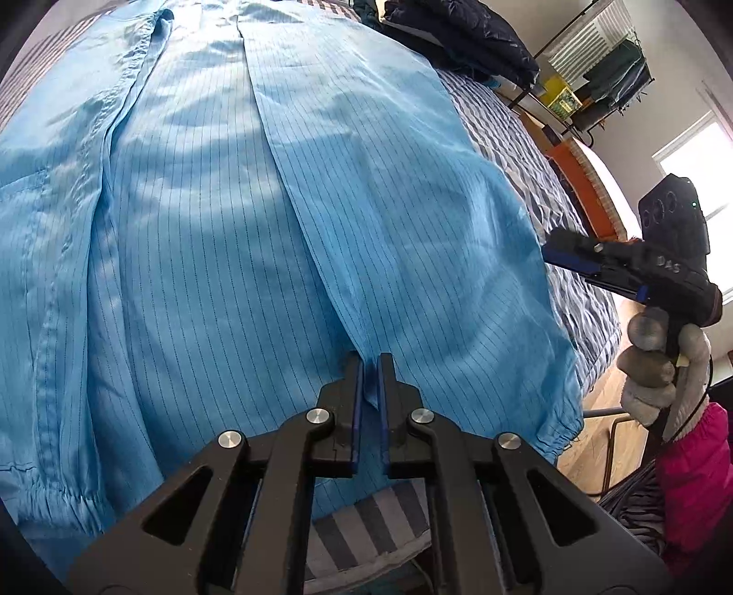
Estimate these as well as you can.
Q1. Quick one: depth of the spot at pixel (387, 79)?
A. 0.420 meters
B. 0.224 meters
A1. B

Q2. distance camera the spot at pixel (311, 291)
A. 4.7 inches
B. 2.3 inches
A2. A

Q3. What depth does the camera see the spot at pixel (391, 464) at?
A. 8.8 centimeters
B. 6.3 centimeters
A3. B

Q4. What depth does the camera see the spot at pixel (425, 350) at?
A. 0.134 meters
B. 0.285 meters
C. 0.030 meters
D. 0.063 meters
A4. A

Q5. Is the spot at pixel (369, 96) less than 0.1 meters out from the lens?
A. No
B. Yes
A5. A

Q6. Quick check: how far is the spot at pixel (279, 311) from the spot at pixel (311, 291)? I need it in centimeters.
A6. 1.6 centimeters

